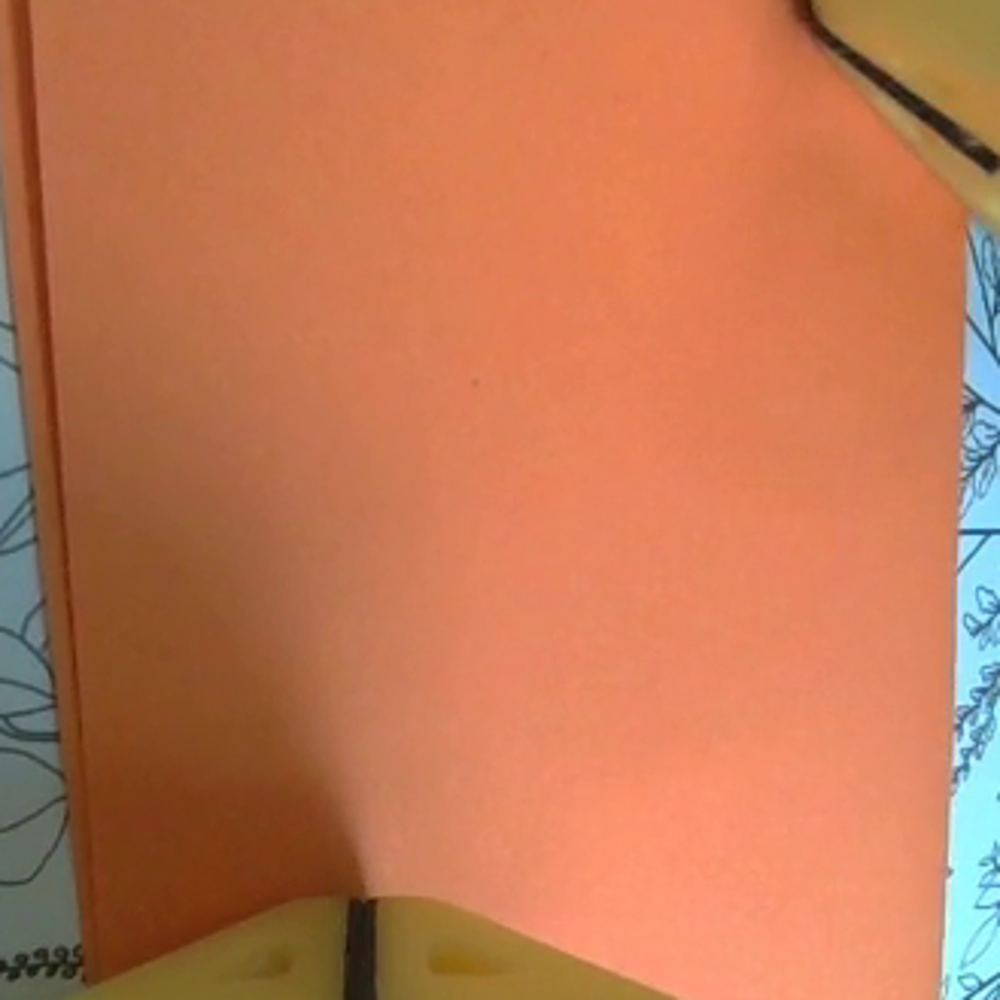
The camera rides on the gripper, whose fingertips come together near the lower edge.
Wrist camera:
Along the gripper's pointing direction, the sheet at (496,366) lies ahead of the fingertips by 18 mm.
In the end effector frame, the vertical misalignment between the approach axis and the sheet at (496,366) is 43 mm up.
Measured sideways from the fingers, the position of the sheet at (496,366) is 11 mm right.
